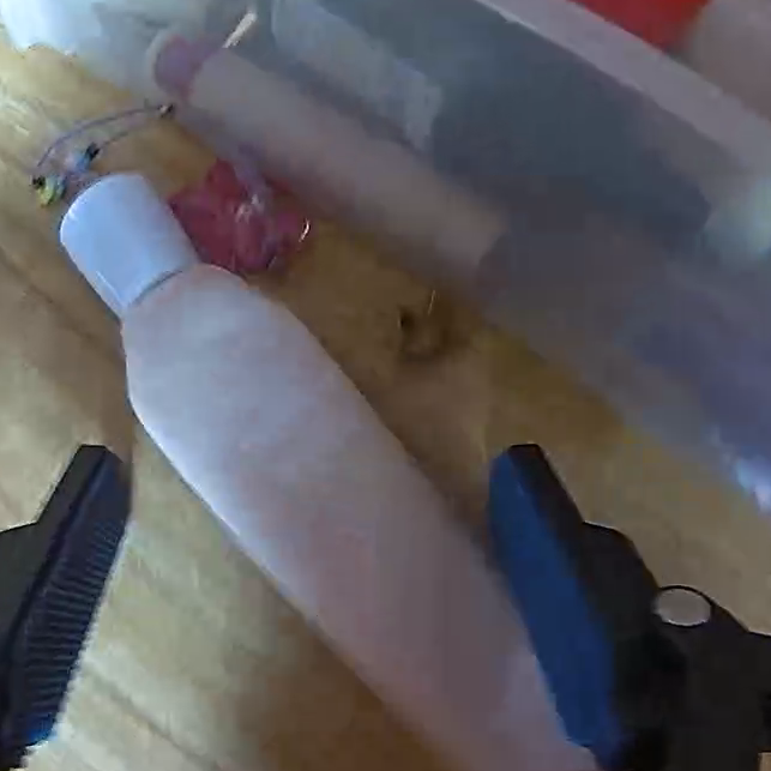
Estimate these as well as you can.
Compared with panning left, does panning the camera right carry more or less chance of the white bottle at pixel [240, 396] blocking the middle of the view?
Less.
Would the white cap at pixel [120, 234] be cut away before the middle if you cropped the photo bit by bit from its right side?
No.
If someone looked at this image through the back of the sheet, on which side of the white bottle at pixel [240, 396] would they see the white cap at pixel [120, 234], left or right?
Right.
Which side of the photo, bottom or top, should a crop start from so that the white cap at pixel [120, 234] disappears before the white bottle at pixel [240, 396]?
Top.
